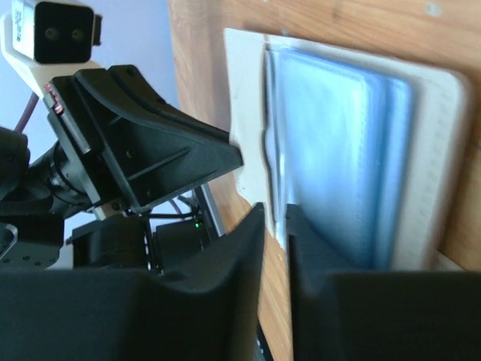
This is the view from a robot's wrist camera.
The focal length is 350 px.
[request] Depth of the wallet at 355,161 from the viewer? I need it in centimeters.
[reply] 9.9
[request] Would you say the wallet at 355,161 is left or right of the gripper?
[reply] right
